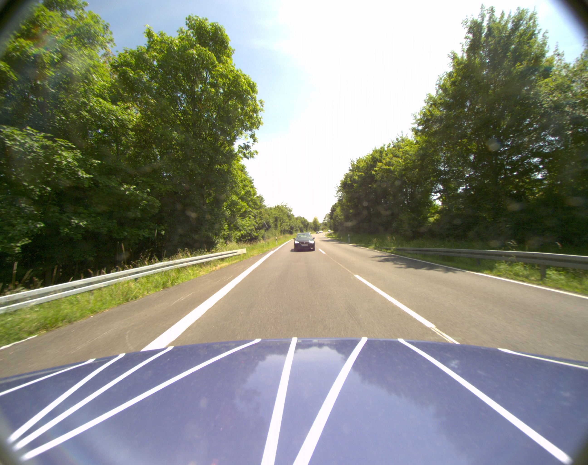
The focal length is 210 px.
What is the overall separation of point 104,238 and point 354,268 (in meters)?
13.3

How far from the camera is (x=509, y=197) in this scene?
11260mm

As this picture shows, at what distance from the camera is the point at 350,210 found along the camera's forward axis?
4859 cm

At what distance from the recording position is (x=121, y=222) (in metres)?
10.4

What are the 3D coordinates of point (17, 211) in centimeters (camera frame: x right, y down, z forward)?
(-999, -82, 743)

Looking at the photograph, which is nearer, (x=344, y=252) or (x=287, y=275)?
(x=287, y=275)

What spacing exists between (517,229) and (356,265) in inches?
306

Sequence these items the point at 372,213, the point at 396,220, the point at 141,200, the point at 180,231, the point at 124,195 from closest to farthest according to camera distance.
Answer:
the point at 124,195 < the point at 141,200 < the point at 180,231 < the point at 396,220 < the point at 372,213

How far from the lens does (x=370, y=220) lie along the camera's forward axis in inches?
1317

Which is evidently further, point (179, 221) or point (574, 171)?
point (179, 221)

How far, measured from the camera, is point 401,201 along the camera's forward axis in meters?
21.6

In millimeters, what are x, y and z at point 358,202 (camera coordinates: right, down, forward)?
(9916, -5072, 32398)

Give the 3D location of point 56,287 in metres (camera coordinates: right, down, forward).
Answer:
(-11.97, 2.64, 10.38)

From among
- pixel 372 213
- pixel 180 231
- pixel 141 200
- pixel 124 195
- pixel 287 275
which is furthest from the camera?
pixel 372 213

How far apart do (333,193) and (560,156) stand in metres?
43.3

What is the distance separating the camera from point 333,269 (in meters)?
9.27

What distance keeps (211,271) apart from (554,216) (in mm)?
15331

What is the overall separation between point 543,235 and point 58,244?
22.7 m

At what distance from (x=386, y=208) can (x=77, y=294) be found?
2685 cm

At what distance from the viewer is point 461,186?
15.4 metres

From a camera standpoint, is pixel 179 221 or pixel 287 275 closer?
pixel 287 275

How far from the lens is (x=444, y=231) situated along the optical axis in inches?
603

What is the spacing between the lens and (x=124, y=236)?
10.2 meters
